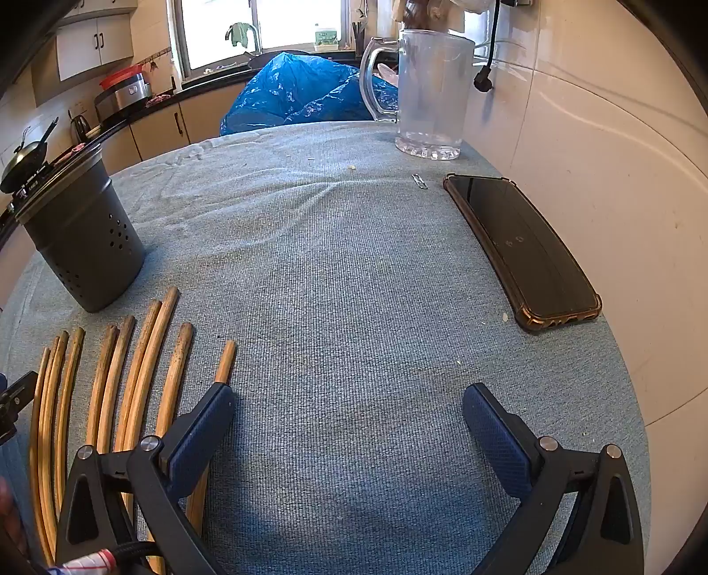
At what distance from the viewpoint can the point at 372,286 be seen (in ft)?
0.486

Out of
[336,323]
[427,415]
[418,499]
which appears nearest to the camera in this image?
[418,499]

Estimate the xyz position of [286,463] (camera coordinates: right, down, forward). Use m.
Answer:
(-0.025, 0.063, 0.095)

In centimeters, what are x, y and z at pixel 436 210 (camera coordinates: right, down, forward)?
(6.7, -7.4, 19.3)

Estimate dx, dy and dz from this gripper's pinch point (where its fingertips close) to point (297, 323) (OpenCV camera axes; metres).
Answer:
(-0.027, -0.028, 0.005)

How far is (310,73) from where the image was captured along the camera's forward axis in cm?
46.1

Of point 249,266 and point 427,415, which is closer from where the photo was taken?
point 427,415

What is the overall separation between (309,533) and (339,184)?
0.769ft

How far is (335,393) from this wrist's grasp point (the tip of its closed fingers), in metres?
0.018

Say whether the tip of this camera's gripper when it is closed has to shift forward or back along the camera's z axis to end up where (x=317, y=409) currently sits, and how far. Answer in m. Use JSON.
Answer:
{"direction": "back", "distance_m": 0.021}

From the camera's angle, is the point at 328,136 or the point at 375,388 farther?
the point at 328,136

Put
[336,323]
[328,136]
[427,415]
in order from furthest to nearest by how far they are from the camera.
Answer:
[328,136]
[336,323]
[427,415]

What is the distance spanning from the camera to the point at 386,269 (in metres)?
0.156

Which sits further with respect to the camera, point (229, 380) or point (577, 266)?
point (577, 266)

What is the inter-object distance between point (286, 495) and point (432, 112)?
1.082 ft

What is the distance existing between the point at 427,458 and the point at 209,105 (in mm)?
1492

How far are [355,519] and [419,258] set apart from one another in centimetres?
14.4

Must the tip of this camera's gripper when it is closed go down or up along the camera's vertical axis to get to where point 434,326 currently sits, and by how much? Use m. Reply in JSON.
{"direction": "up", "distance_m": 0.026}

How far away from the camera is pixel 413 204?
0.197 meters

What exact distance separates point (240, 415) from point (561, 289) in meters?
0.196

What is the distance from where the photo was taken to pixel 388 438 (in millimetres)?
102

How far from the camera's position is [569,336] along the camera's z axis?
127 mm

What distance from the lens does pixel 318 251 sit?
165 mm

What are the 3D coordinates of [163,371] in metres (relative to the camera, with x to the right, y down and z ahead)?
(-0.098, 0.034, 0.116)

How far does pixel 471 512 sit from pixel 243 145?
16.11 inches

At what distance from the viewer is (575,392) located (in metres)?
0.106

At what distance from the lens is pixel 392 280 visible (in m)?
0.151
